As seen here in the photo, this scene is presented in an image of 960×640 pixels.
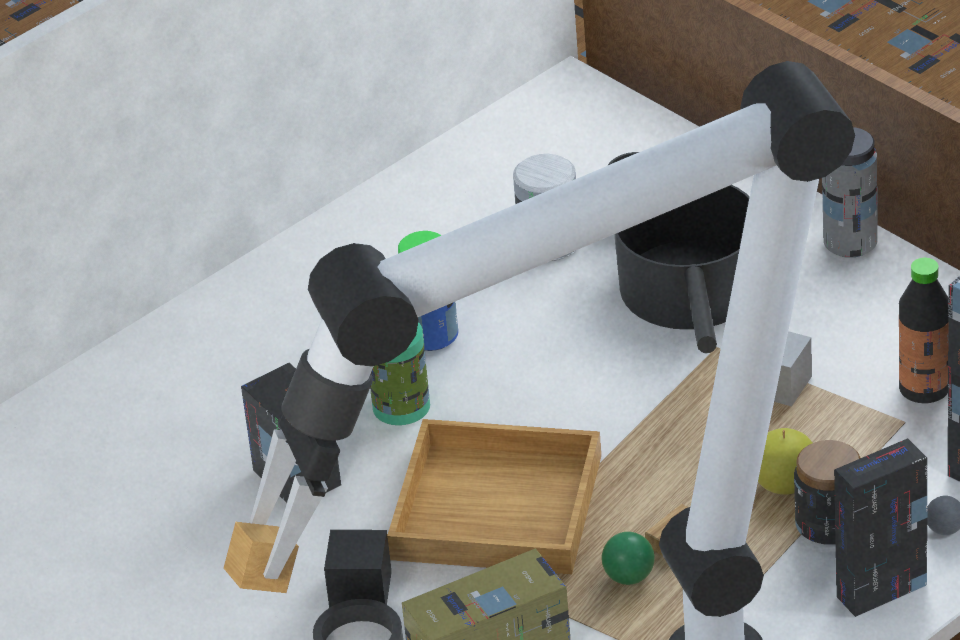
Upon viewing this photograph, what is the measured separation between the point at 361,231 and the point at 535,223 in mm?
1108

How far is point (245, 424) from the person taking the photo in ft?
14.326

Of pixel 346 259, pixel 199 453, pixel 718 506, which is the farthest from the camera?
pixel 199 453

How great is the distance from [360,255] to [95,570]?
0.795 m

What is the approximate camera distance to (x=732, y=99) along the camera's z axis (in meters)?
4.740

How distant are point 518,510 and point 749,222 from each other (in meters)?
0.674

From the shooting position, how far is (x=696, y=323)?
4267mm

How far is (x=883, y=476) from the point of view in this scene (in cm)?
395.0

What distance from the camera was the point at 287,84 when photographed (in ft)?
14.863

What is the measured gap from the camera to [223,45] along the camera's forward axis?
4.425 metres

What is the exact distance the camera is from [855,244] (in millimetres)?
4501

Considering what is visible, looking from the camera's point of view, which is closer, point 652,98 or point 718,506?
point 718,506

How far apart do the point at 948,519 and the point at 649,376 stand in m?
0.435

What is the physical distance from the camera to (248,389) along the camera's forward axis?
4218 mm

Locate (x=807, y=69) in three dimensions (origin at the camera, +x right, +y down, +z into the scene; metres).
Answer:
(0.308, -0.235, 3.606)

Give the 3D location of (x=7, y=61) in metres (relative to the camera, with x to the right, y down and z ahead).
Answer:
(-0.516, -0.283, 4.197)

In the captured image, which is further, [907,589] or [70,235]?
[70,235]
